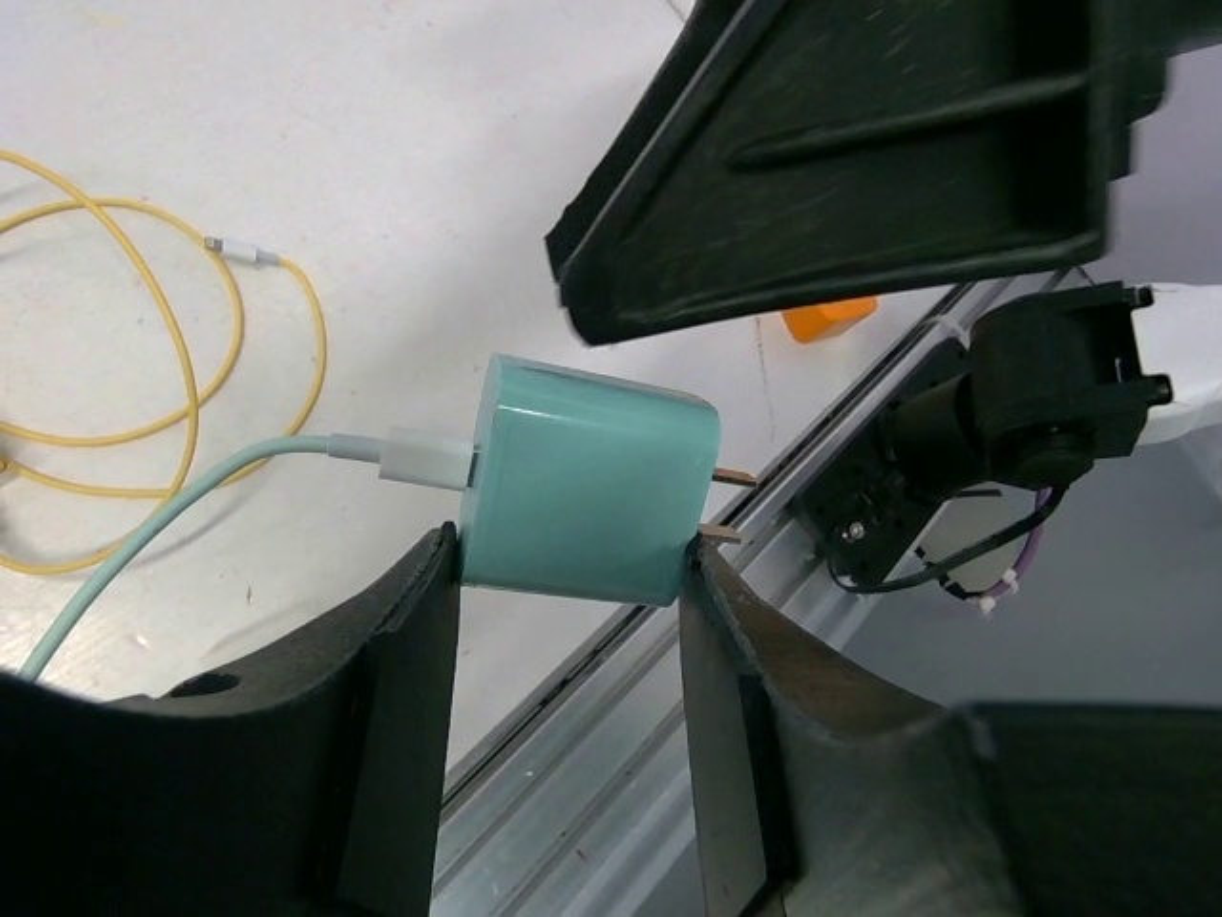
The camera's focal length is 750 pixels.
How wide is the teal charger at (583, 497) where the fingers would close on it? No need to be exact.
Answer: Around 4 cm, I'd say.
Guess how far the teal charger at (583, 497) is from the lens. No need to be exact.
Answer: Maybe 13 cm.
